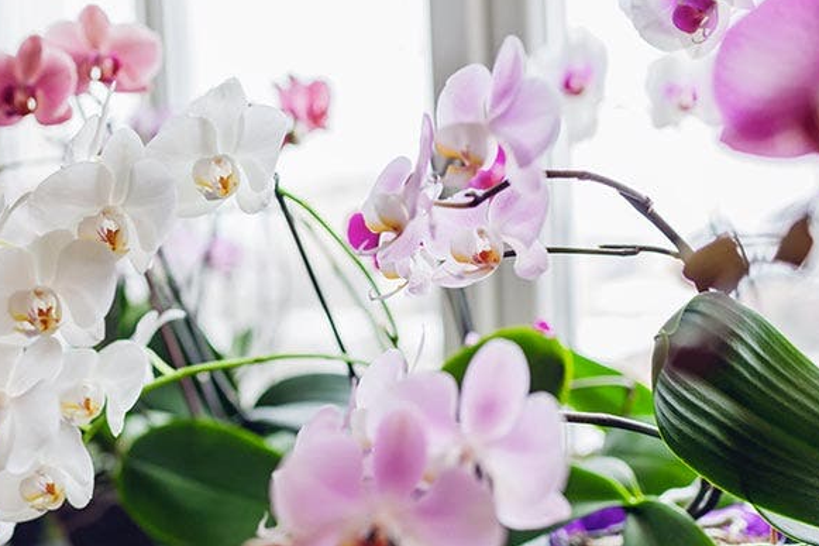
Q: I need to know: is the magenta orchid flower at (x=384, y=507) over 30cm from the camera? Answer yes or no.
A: Yes
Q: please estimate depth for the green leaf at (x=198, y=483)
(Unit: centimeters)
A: It's roughly 112.1cm from the lens.
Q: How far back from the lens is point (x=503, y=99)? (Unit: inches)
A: The camera is 27.8in from point (x=503, y=99).
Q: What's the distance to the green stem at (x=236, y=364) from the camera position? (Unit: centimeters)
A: It's about 91.0cm away.
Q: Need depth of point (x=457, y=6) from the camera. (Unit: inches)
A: I'd say 59.7in.
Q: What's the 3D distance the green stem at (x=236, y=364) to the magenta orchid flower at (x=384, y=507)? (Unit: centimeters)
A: Estimated: 30.7cm.
